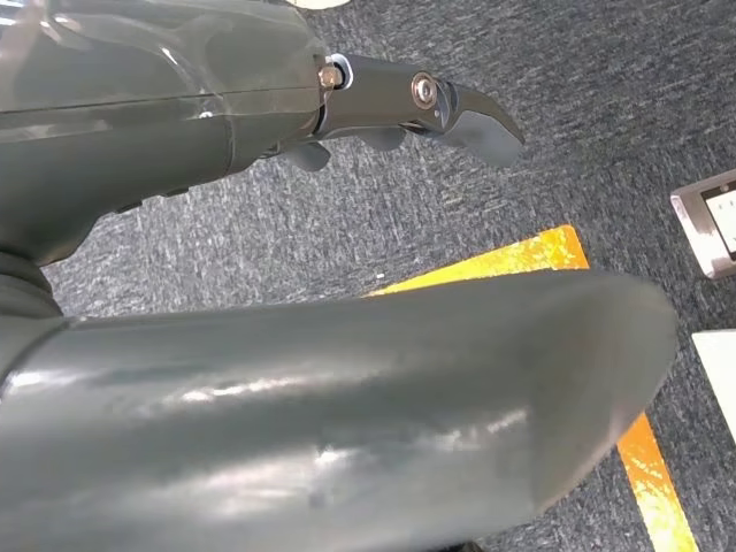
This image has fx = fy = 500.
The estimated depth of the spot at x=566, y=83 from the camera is 71.0 centimeters.
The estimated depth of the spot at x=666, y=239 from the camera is 64.1 centimeters.
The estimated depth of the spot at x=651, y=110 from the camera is 67.0 centimeters.
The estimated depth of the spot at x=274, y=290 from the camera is 79.7 centimeters.
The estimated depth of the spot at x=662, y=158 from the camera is 65.7 centimeters.
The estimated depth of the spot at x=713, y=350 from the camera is 56.9 centimeters.
